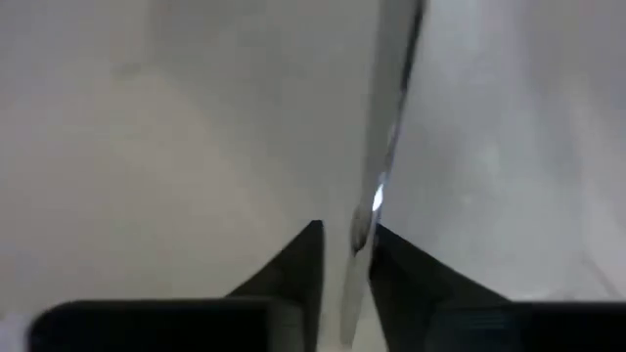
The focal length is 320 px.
Which way should you move, and how far in each direction, so you point directly at the slender metal utensil at pixel column 384, row 116?
A. right by 0.6 inches / down by 1.5 inches B. right by 0.6 inches / up by 1.5 inches
Answer:
B.
In the approach direction, what's the distance between the fingertips and the slender metal utensil at pixel column 384, row 116?
A. 0.7 inches B. 0.3 inches
Answer:
A.
